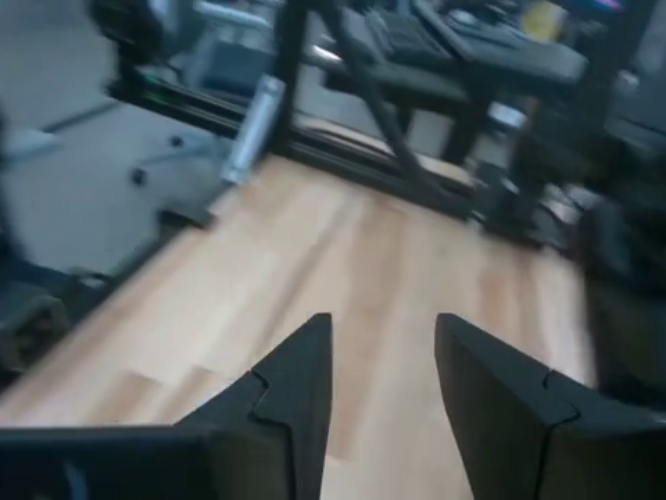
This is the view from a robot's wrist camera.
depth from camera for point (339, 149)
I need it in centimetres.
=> Estimated at 68.7 cm.
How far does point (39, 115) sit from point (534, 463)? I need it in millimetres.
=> Just about 2645 mm.
